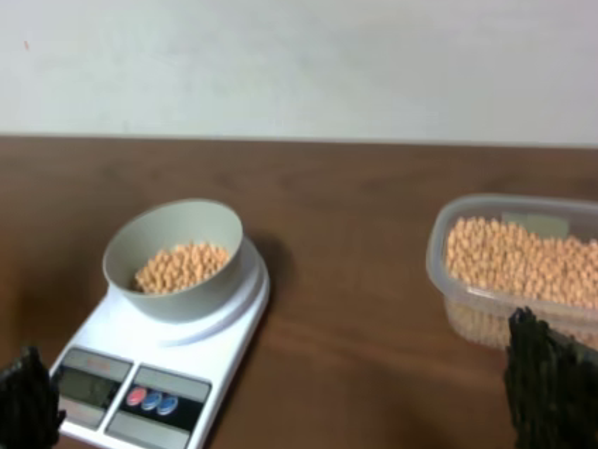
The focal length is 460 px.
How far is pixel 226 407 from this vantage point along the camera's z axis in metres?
0.346

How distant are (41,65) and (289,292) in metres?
0.603

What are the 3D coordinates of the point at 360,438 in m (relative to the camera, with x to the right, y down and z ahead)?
(0.041, 0.146, 0.318)

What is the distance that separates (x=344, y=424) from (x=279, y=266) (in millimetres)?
174

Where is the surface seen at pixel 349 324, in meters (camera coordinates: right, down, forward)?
(0.041, 0.084, 0.395)

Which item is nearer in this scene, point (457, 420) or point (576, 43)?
point (457, 420)

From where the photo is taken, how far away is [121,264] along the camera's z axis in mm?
386

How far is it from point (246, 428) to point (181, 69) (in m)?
0.505

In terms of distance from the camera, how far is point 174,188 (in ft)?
1.981

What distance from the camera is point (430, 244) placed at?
355mm

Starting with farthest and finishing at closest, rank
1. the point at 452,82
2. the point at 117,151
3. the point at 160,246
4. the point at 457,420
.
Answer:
1. the point at 117,151
2. the point at 452,82
3. the point at 160,246
4. the point at 457,420

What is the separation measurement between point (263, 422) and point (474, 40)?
451 mm

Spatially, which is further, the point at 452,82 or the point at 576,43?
the point at 452,82

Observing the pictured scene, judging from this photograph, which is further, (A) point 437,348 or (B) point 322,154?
(B) point 322,154

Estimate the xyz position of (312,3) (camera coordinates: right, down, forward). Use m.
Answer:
(0.015, -0.264, 0.541)

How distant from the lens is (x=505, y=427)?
12.38 inches

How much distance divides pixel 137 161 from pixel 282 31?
0.290 m

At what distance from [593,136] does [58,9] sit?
2.413 feet

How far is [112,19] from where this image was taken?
630mm

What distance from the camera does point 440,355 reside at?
36.2 cm

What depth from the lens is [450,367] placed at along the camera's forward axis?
35.3 cm

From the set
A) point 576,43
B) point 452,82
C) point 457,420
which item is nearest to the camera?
point 457,420

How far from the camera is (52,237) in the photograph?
0.550 meters
